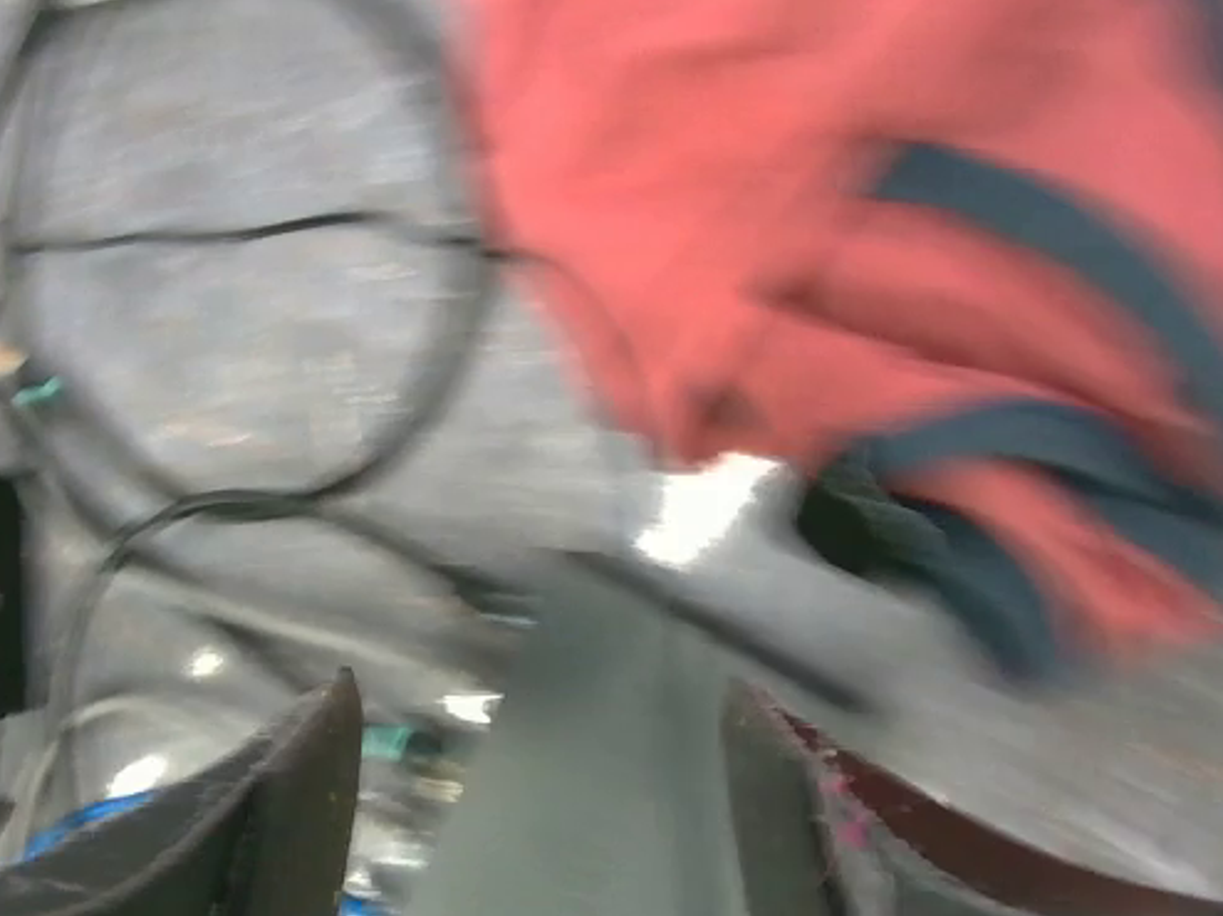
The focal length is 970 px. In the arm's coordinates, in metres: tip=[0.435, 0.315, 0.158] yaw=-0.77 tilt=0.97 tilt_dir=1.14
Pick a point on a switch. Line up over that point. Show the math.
Switch: pixel (595, 813)
Where the gripper would land: (766, 650)
Offset right in the image ≈ -0.044 m
Offset up in the image ≈ -0.045 m
Image right, in the arm's axes = (cos(yaw), sin(yaw)) = (cos(-0.77), sin(-0.77)) = (0.718, -0.696)
Image up, in the arm's axes = (-sin(yaw), cos(yaw)) = (0.696, 0.718)
Move = offset right × image right + offset up × image up = -0.044 × (0.718, -0.696) + (-0.045) × (0.696, 0.718) = (-0.063, -0.002) m
Target = tip + move = (0.435, 0.315) + (-0.063, -0.002) = (0.372, 0.313) m
Distance to move = √((-0.063)² + (-0.002)²) = 0.063 m
Lined up already (within 0.02 m)? 0.063 ≥ 0.02, so no
